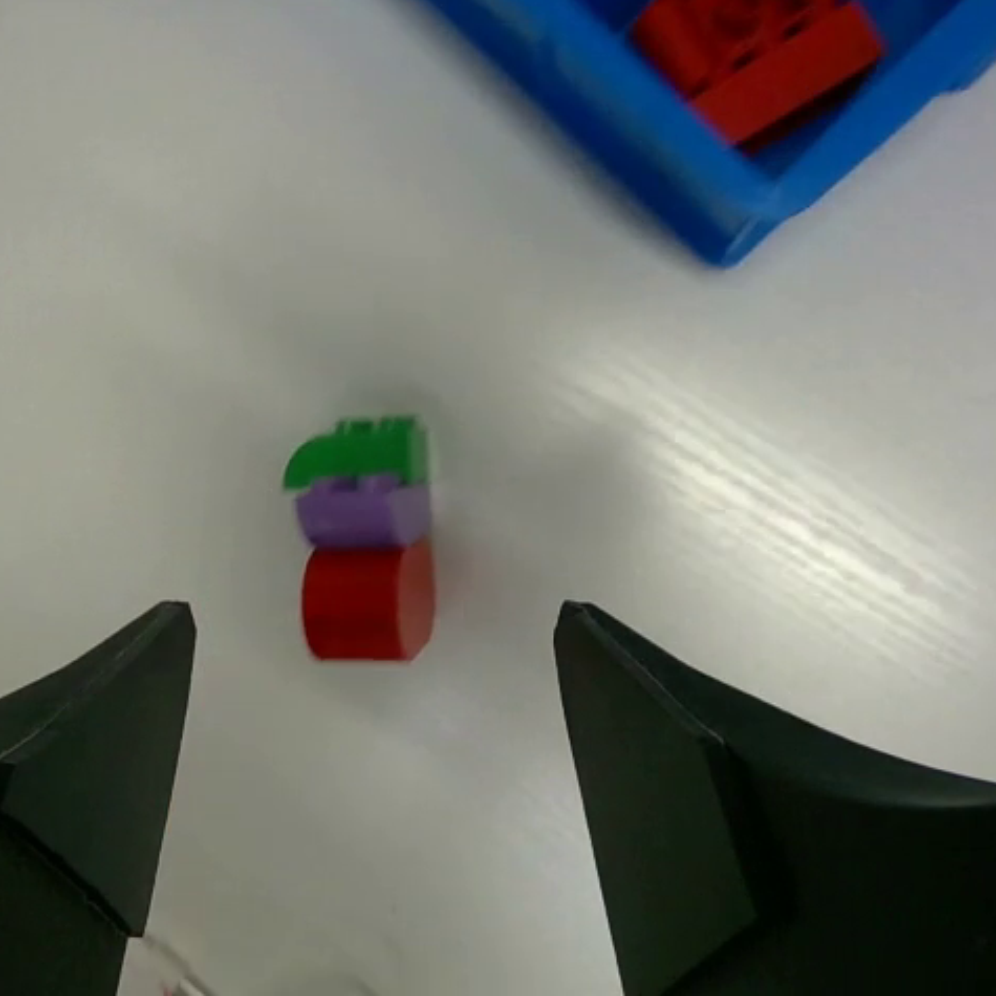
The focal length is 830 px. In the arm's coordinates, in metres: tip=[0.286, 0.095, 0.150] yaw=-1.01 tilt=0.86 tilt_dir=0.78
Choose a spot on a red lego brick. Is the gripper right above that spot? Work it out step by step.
Red lego brick: pixel (365, 596)
Where the gripper would land: (485, 550)
Error right in the image ≈ -0.030 m
Error up in the image ≈ -0.011 m
Image right, in the arm's axes = (cos(yaw), sin(yaw)) = (cos(-1.01), sin(-1.01)) = (0.532, -0.847)
Image up, in the arm's axes = (-sin(yaw), cos(yaw)) = (0.847, 0.532)
Move = error right · image right + error up · image up = -0.030 · (0.532, -0.847) + (-0.011) · (0.847, 0.532) = (-0.025, 0.020) m
New position = tip + move = (0.286, 0.095) + (-0.025, 0.020) = (0.261, 0.115) m
Distance to move = √((-0.025)² + 0.020²) = 0.032 m
Lined up (within 0.02 m)? 0.032 ≥ 0.02, so no
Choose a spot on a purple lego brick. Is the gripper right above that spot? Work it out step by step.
Purple lego brick: pixel (370, 512)
Where the gripper would land: (485, 550)
Error right in the image ≈ -0.029 m
Error up in the image ≈ 0.016 m
Image right, in the arm's axes = (cos(yaw), sin(yaw)) = (cos(-1.01), sin(-1.01)) = (0.532, -0.847)
Image up, in the arm's axes = (-sin(yaw), cos(yaw)) = (0.847, 0.532)
Move = error right · image right + error up · image up = -0.029 · (0.532, -0.847) + 0.016 · (0.847, 0.532) = (-0.002, 0.033) m
New position = tip + move = (0.286, 0.095) + (-0.002, 0.033) = (0.284, 0.128) m
Distance to move = √((-0.002)² + 0.033²) = 0.033 m
Lined up (within 0.02 m)? 0.033 ≥ 0.02, so no
